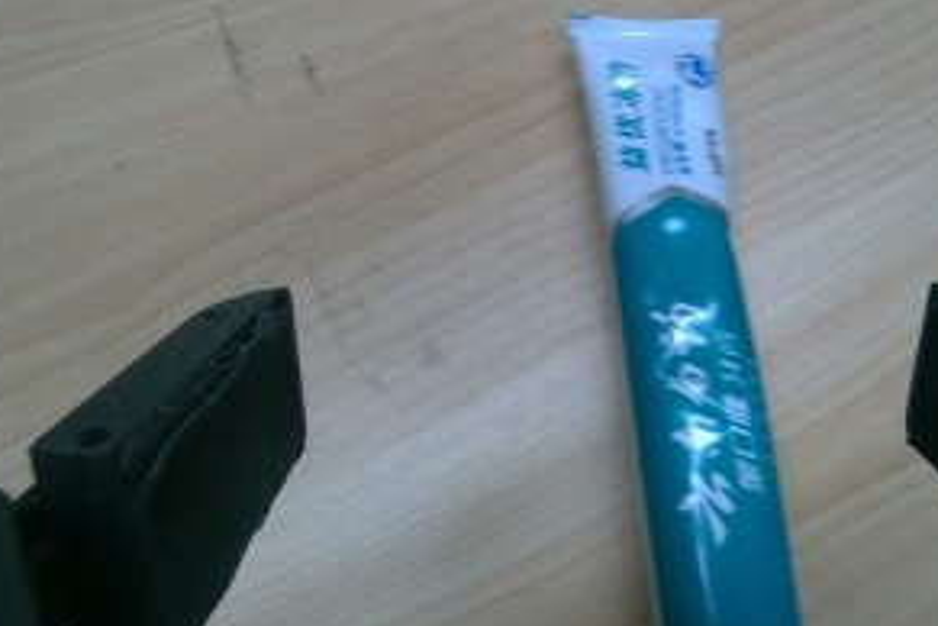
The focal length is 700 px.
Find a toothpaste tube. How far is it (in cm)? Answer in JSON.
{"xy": [730, 624], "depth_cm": 14.0}
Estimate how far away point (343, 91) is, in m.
0.218
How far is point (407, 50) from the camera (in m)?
0.223
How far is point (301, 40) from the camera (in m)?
0.226
